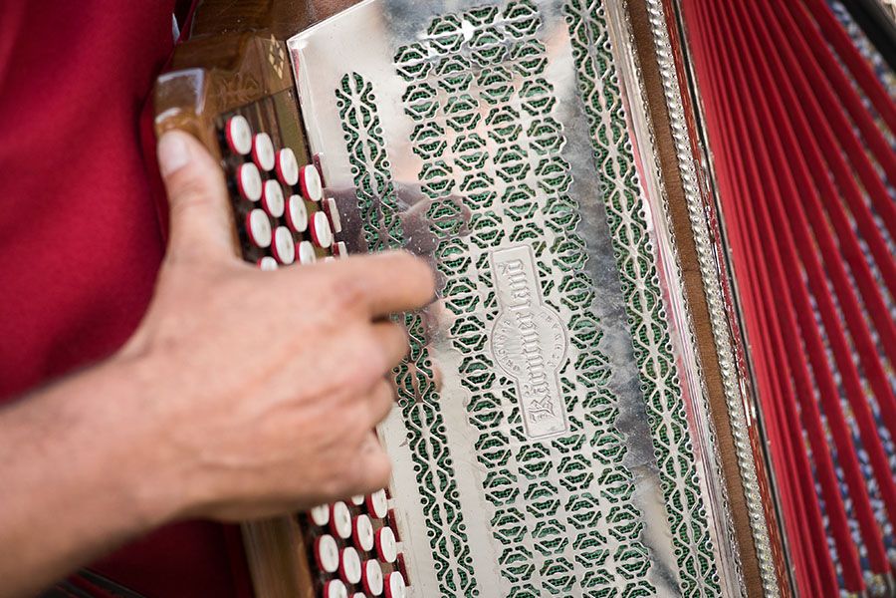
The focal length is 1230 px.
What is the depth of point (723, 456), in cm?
54.6
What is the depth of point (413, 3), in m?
0.53
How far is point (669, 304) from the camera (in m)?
0.53
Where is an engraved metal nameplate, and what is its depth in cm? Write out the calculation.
Pixel: (528, 342)
Endpoints: (510, 248), (548, 434)
Size in the image = sqrt((548 - 510)^2 + (434 - 248)^2) = 190 px
True size: about 8.3 cm
Depth = focal length * true size / size in the image = 1230 * 8.3 / 190 = 53.7 cm
